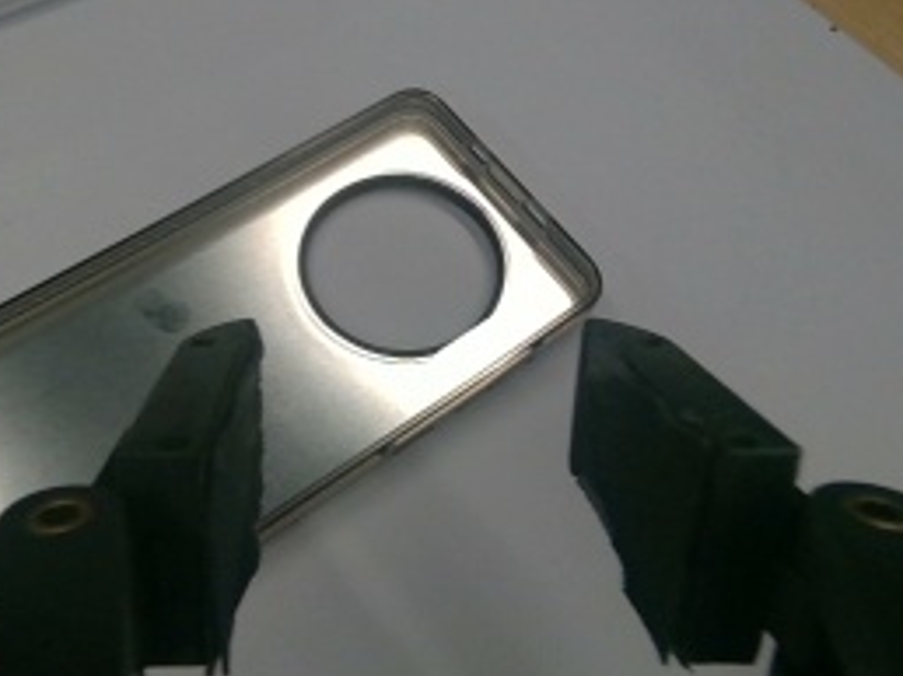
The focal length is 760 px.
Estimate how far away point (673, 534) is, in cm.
7.5
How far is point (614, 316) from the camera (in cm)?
19.8
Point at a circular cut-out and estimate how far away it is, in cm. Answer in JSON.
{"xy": [400, 257], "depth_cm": 20.0}
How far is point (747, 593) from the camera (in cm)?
7.1
